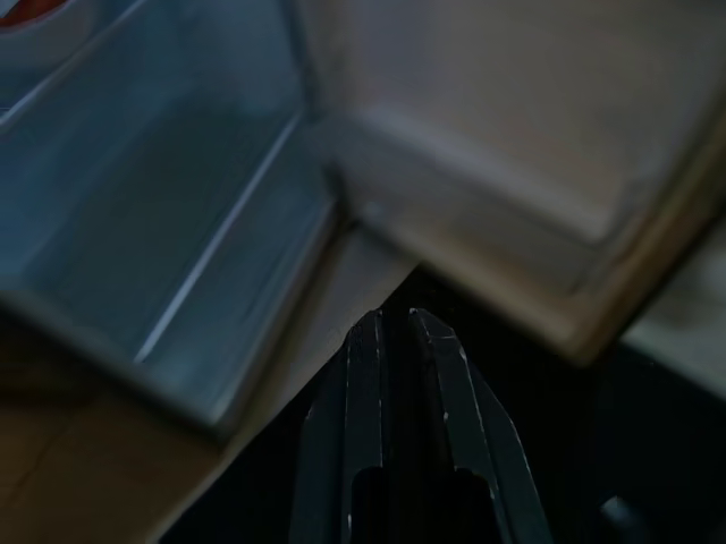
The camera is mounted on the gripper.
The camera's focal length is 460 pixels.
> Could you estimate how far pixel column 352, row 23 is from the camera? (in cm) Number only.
51
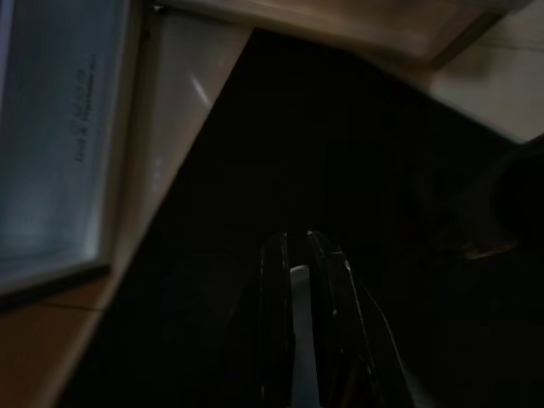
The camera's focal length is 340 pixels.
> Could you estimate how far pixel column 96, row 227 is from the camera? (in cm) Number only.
51
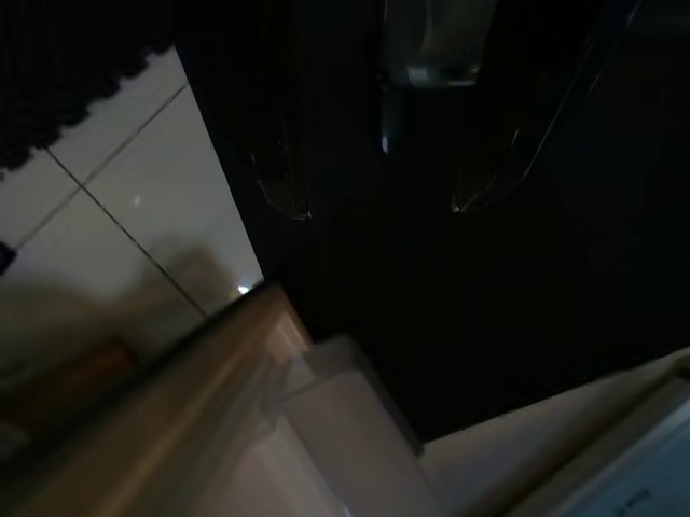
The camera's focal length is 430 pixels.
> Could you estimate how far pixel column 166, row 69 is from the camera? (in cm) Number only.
62
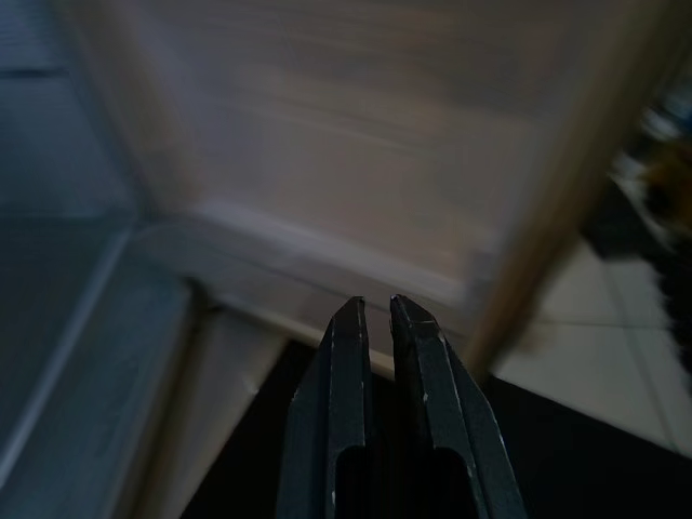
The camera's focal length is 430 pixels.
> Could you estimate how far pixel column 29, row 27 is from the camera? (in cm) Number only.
39
